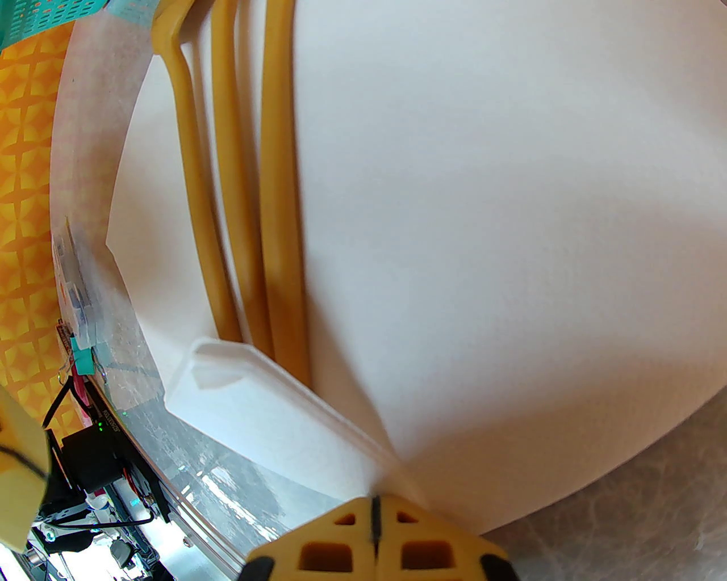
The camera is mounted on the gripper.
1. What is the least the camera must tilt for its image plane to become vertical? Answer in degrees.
about 52°
